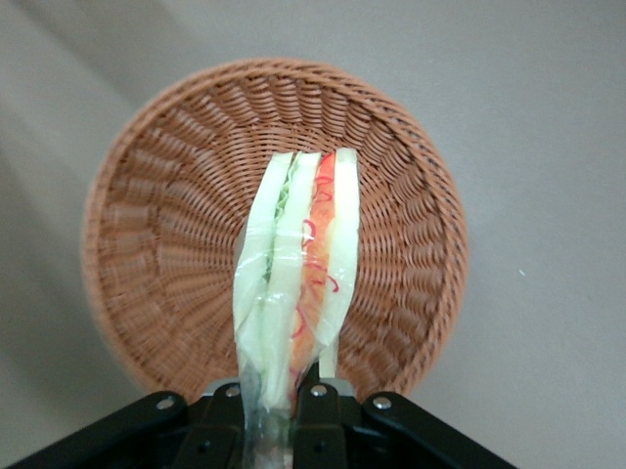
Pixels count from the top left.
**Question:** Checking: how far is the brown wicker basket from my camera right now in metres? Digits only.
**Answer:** 0.330

